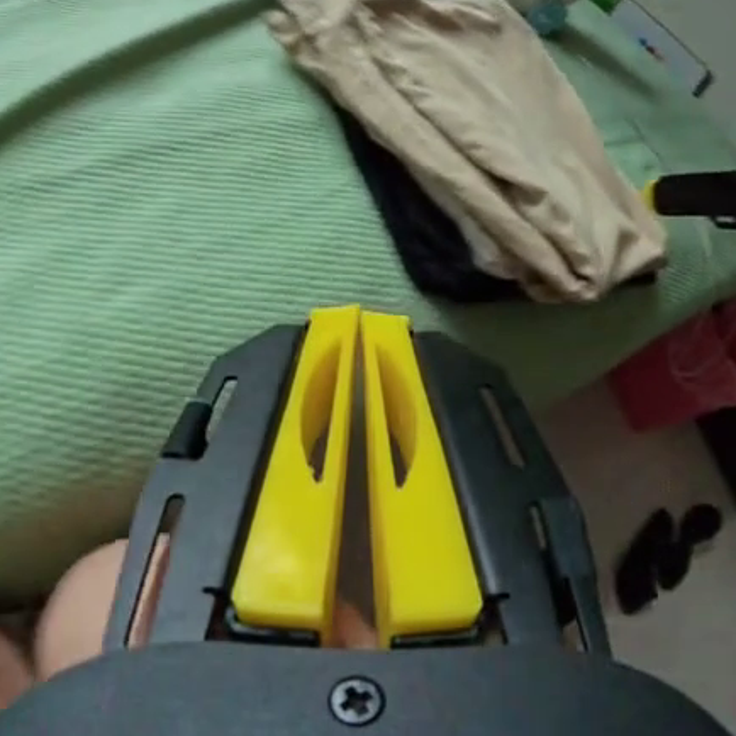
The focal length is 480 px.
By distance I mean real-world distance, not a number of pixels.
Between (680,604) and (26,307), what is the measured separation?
125.9 cm

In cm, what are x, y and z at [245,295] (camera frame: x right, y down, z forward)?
(-7.7, -4.4, 28.7)

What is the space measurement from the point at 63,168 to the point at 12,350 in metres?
0.148

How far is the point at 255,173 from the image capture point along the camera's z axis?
0.329 m

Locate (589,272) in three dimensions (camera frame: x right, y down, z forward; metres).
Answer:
(0.167, -0.071, 0.330)

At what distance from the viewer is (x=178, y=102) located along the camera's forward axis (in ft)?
1.087

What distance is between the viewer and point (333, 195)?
33.8cm

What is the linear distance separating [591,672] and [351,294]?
0.901ft

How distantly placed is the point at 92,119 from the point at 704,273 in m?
0.696

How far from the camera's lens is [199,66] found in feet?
1.150

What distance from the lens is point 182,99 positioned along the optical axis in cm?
33.3

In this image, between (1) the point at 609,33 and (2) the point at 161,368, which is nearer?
(2) the point at 161,368

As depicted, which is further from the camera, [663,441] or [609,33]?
[663,441]

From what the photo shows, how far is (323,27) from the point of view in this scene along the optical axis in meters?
0.354

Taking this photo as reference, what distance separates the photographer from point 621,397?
1.004m

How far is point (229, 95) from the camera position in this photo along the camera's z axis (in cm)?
34.7

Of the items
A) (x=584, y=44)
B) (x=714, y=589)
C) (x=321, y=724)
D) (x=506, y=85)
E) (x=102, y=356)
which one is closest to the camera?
(x=321, y=724)

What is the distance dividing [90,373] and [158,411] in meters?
0.045

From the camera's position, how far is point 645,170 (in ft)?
1.722

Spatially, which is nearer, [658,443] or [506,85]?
[506,85]

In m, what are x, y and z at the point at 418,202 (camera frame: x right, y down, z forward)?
(0.036, -0.120, 0.330)

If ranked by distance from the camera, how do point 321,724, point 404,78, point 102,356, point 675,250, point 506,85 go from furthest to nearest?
point 675,250, point 506,85, point 404,78, point 102,356, point 321,724

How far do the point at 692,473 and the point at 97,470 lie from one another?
128.8 centimetres
